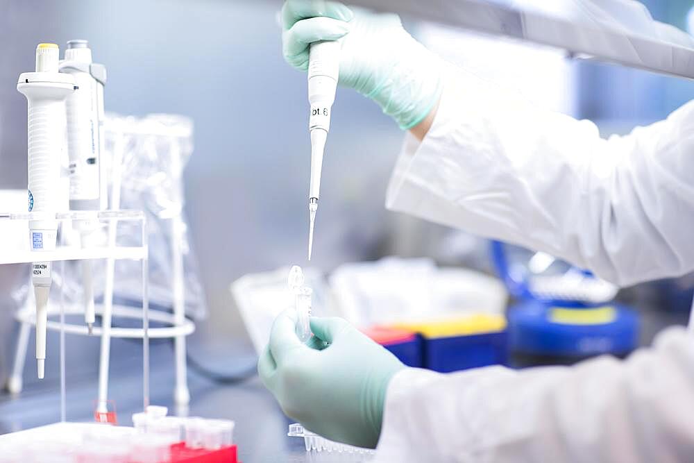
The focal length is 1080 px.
- camera-to-microcentrifuge tube located at (303,313) distance: 30in
- the green latex glove located at (329,378) width (real): 4in
- the micropipette located at (44,171) overall length: 9in
- camera proximity the blue container located at (570,335) vs the micropipette located at (44,171): the micropipette
